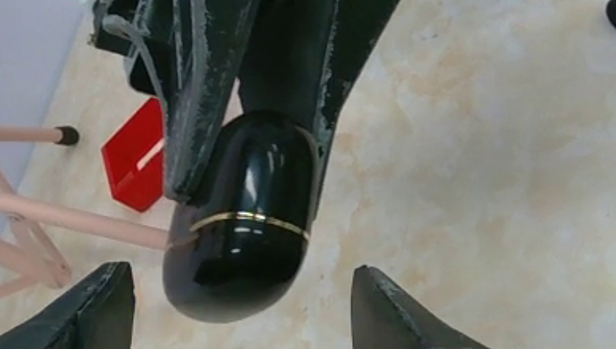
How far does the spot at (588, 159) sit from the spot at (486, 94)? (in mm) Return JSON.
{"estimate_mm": 74}

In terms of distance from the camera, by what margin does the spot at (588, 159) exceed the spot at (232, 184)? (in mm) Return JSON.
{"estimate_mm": 209}

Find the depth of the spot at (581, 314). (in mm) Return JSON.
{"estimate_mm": 319}

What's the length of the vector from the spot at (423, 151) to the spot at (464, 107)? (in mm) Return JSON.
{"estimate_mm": 34}

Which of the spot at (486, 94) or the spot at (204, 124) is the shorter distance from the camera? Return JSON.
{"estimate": "spot at (204, 124)"}

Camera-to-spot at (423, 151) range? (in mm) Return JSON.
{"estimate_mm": 411}

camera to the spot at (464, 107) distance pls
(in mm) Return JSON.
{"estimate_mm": 407}

